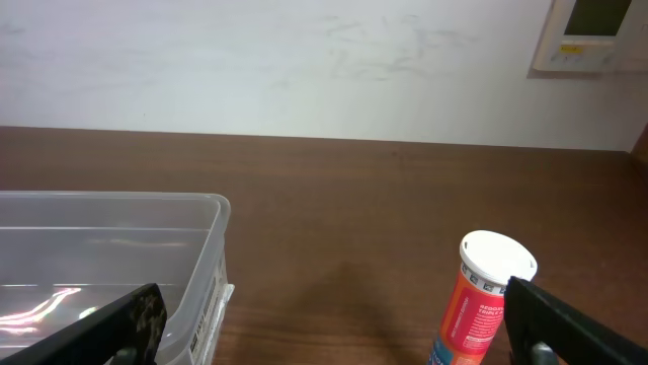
**Report the distance the white cap lies ahead of the fingertips along the gripper's heading.**
Approximately 55 mm.

**How far is the white cap laterally from where the fingertips are?**
84 mm right.

